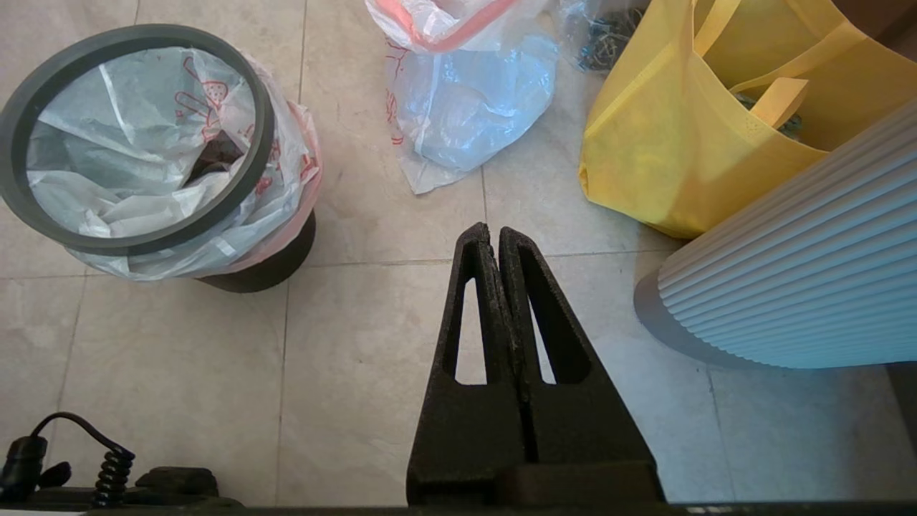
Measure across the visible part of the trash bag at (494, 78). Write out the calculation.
Physical size ≈ 25.7 cm
Edges: (386, 98), (555, 67)
Apparent size = √((555 - 386)² + (98 - 67)²) = 172 px
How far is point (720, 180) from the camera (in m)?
0.493
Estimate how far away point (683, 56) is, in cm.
46.4
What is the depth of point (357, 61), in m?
0.859
